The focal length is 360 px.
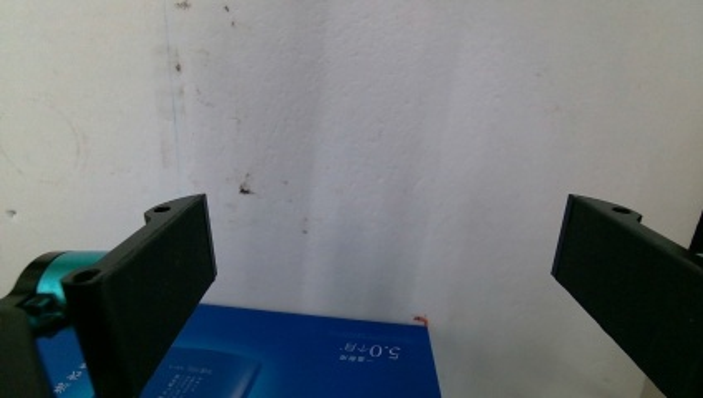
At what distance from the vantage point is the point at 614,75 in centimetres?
18.1

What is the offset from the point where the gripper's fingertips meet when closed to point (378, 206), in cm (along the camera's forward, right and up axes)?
(9.3, 0.6, 0.3)

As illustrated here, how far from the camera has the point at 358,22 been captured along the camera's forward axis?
0.182 meters

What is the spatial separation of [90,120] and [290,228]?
5.12 inches

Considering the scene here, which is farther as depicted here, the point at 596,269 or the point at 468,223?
the point at 468,223

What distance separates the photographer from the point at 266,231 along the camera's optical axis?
21.5 centimetres

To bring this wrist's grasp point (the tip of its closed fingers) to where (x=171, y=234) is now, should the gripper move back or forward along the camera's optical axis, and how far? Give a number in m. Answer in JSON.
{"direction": "back", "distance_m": 0.035}

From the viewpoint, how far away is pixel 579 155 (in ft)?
0.630

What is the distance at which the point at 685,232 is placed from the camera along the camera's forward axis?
199 mm

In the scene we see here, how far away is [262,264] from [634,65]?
228mm

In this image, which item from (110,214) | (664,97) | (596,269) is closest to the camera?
(596,269)

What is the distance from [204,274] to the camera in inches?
3.73

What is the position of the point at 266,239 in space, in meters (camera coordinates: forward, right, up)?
(0.217, -0.051, -0.024)

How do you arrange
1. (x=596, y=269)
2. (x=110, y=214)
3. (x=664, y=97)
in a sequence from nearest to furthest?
1. (x=596, y=269)
2. (x=664, y=97)
3. (x=110, y=214)

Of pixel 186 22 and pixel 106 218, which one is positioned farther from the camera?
pixel 106 218

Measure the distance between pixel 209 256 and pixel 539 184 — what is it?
0.574 feet

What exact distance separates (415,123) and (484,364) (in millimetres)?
159

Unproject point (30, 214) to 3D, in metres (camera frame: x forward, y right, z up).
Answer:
(0.223, -0.201, -0.010)

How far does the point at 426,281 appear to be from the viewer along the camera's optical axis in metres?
0.216

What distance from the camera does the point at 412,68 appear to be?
186mm

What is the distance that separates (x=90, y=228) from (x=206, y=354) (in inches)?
4.44

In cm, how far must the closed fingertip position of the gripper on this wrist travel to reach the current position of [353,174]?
9.2

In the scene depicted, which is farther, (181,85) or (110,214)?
(110,214)

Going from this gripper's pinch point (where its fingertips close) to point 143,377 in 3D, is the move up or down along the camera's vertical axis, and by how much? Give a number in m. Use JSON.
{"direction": "down", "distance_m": 0.026}

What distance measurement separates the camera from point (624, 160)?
0.627ft

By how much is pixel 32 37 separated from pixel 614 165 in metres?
0.323

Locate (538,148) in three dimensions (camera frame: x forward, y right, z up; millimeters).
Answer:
(192, 100, 27)
